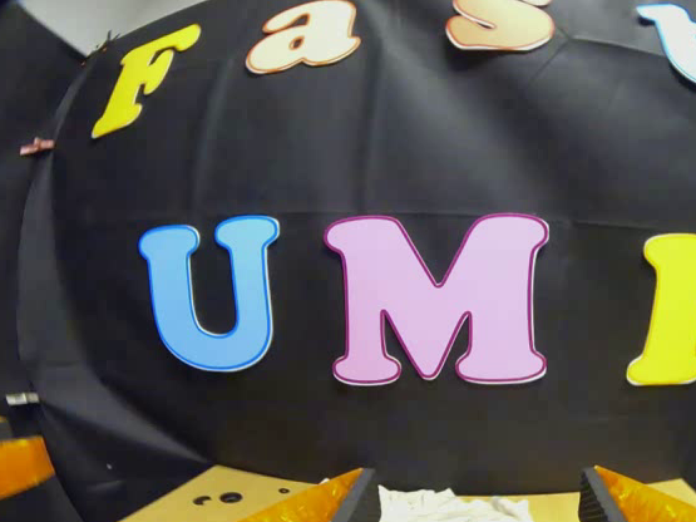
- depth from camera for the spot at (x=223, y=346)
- ~72.8 centimetres.
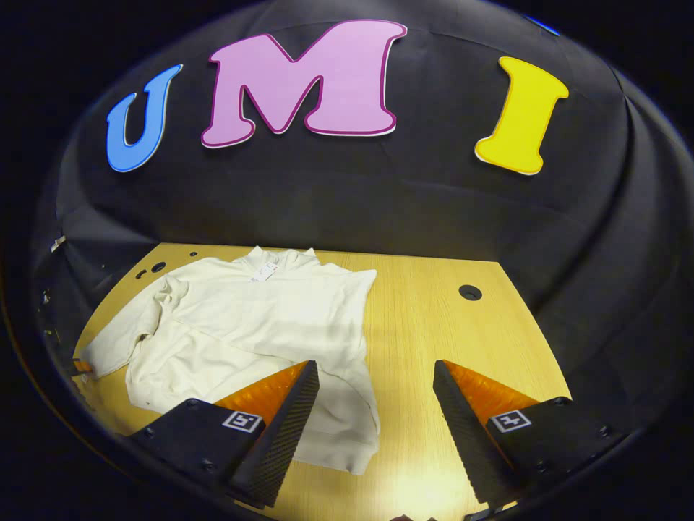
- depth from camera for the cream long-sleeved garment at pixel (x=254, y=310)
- ~39.8 centimetres.
